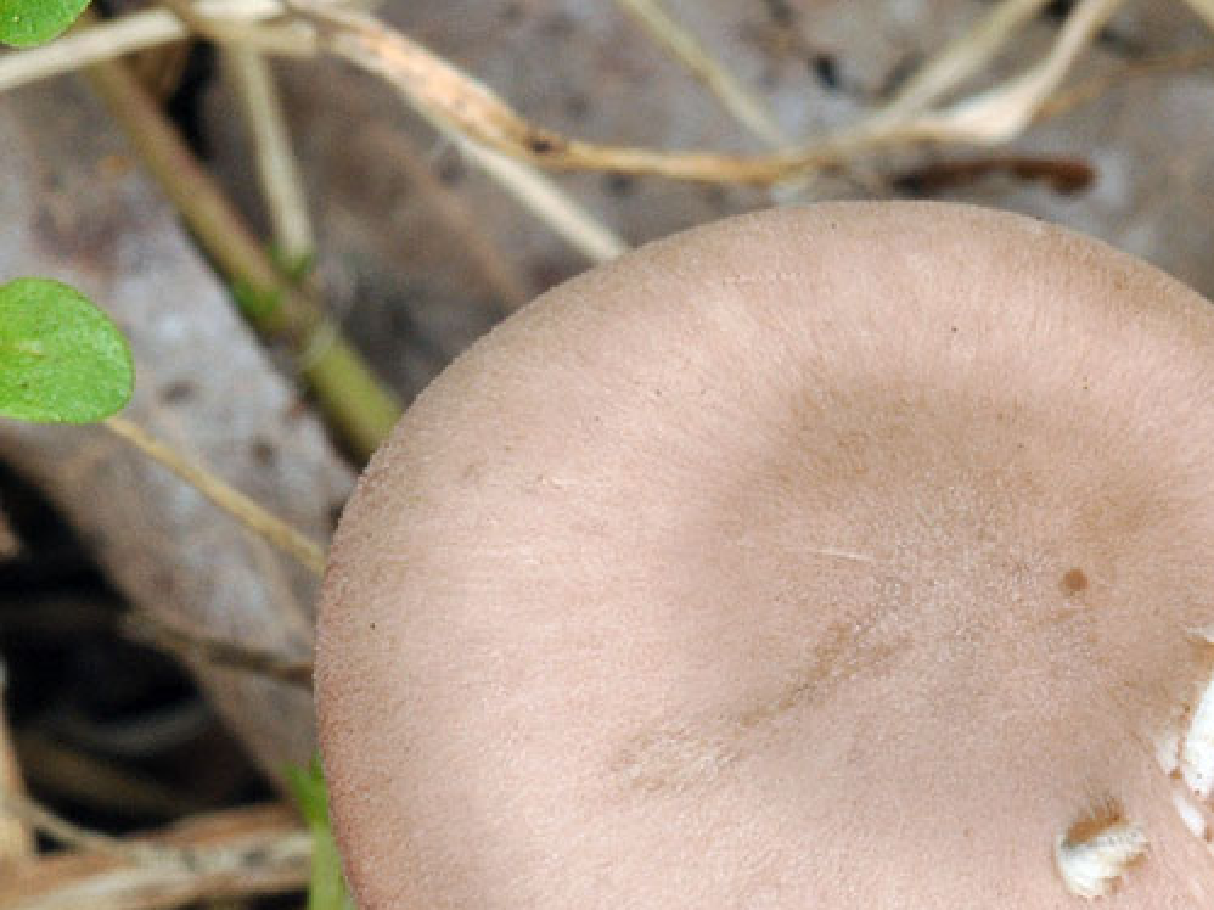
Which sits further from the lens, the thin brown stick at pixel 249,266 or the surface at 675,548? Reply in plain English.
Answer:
Between the thin brown stick at pixel 249,266 and the surface at 675,548, the one that lies farther from the camera is the thin brown stick at pixel 249,266.
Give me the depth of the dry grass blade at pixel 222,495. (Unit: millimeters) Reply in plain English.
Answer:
The dry grass blade at pixel 222,495 appears at a camera distance of 89 mm.
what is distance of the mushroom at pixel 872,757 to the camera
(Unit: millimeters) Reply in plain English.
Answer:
Relative to the camera, the mushroom at pixel 872,757 sits at a depth of 71 mm.
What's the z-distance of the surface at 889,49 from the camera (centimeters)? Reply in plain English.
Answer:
The distance between the lens and the surface at 889,49 is 10.8 cm.
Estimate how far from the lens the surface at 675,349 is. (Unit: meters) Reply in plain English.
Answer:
The range from the camera to the surface at 675,349 is 0.073 m.
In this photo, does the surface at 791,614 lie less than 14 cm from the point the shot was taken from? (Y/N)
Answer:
Y.
